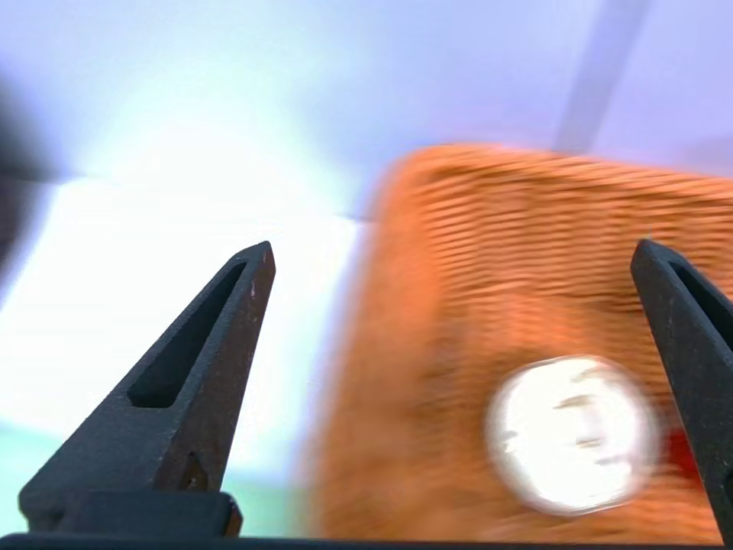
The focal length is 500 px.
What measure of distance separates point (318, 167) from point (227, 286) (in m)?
0.191

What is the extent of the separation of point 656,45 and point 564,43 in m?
0.033

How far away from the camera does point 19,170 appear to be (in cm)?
38.1

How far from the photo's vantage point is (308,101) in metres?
0.249

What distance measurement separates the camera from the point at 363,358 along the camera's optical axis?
0.628ft

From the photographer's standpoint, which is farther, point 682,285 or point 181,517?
point 682,285

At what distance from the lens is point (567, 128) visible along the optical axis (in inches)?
8.67

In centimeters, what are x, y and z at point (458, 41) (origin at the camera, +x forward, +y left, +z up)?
(19.8, -3.7, 9.4)

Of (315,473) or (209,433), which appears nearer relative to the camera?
(209,433)

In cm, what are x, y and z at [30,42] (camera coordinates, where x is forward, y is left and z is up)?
(26.4, 16.7, 11.6)

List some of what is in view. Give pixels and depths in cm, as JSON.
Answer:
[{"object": "tin", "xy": [573, 435], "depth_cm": 20.7}]

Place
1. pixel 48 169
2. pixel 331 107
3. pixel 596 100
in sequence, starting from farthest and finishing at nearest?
pixel 48 169
pixel 331 107
pixel 596 100

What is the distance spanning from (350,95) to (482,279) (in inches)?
4.90

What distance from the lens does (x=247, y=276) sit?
116mm

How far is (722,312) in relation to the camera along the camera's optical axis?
9.4 cm

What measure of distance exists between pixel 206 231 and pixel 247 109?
4.05 inches

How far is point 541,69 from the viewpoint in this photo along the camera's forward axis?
19.8cm

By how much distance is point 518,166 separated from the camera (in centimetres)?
23.0
